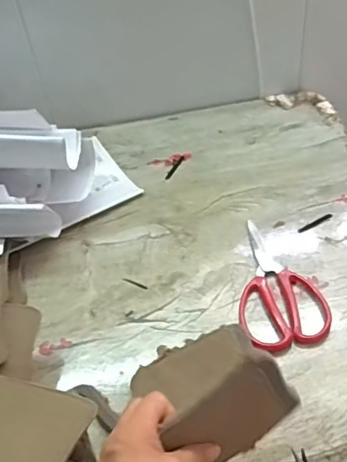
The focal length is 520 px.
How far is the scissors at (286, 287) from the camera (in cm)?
60.8
